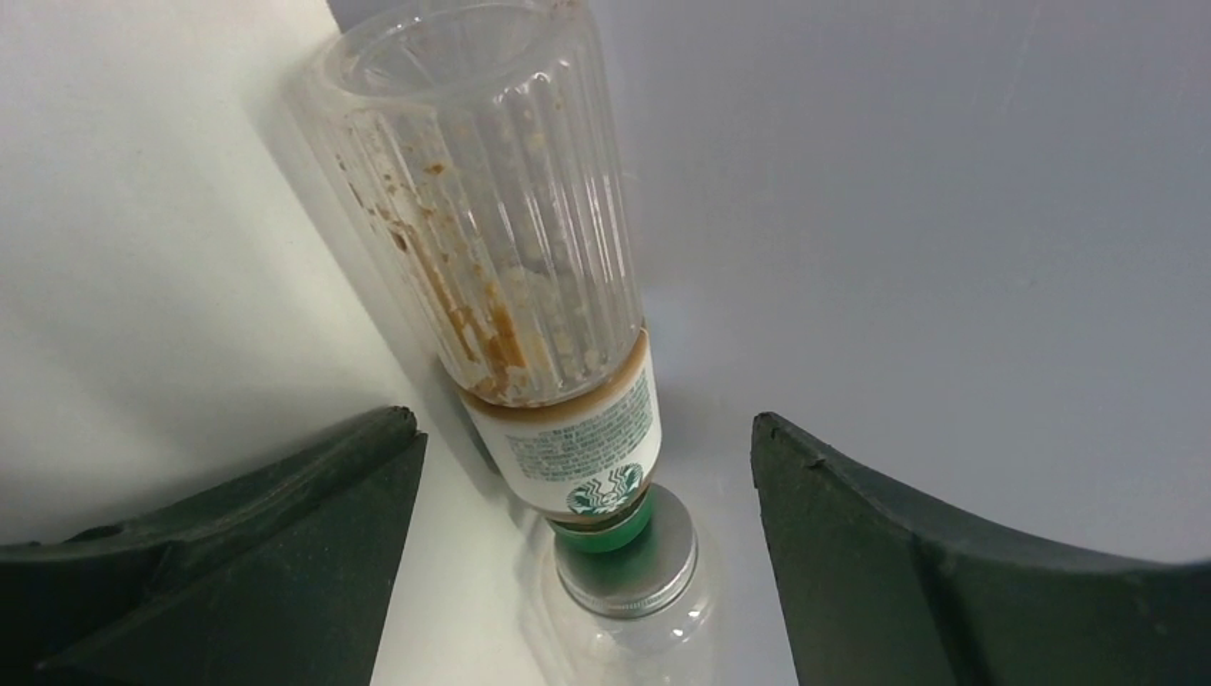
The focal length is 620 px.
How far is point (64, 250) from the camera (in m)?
0.076
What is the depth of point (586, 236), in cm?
12.3
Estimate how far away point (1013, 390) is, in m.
0.154
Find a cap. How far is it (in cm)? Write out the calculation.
Location: (624, 582)
Opposite edges: (569, 594), (692, 527)
Apparent span = √((692 − 569)² + (594 − 527)²) = 140 px
Real span ≈ 5.0 cm
Depth = focal length × real span / apparent span = 620 × 5.0 / 140 = 22.1 cm
